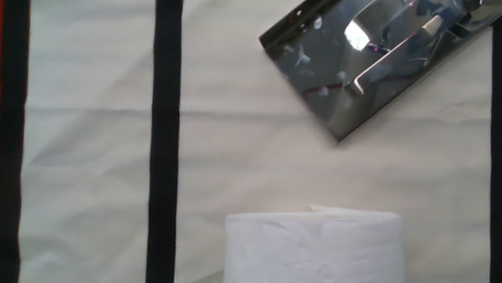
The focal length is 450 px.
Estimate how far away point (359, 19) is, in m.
0.287
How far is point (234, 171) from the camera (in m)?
0.356
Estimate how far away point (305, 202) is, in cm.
35.6
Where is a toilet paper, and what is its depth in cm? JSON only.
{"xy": [312, 261], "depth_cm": 24.8}
